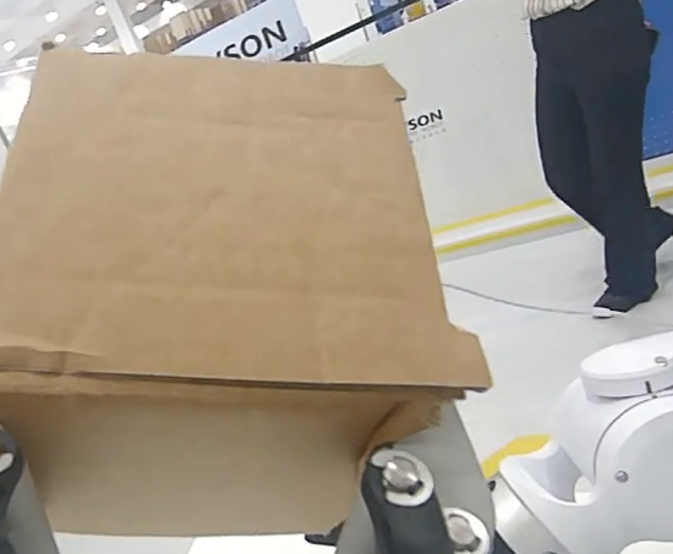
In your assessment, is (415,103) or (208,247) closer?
(208,247)

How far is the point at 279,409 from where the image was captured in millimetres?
89

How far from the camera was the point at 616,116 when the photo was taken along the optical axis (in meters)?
1.97

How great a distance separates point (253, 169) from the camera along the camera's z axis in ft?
0.36

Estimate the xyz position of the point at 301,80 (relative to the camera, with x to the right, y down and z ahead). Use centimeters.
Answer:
(-0.8, -4.2, 13.0)

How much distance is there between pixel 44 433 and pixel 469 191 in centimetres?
318.2

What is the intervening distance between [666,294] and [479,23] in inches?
53.91

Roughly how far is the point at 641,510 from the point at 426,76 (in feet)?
9.17

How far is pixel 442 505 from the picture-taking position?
0.304 ft

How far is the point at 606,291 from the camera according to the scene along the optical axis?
2237mm

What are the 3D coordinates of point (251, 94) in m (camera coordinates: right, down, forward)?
(-0.017, -0.038, 0.124)

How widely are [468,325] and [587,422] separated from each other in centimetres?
210.4

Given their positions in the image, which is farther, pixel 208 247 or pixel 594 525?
pixel 594 525

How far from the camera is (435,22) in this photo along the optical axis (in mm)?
2795

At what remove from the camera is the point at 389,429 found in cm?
10.0

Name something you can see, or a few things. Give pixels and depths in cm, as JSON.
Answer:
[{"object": "carton", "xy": [204, 226], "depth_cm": 10.0}]

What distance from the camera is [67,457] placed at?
0.09 meters

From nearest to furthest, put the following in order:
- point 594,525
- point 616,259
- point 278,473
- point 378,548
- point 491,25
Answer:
point 378,548
point 278,473
point 594,525
point 616,259
point 491,25
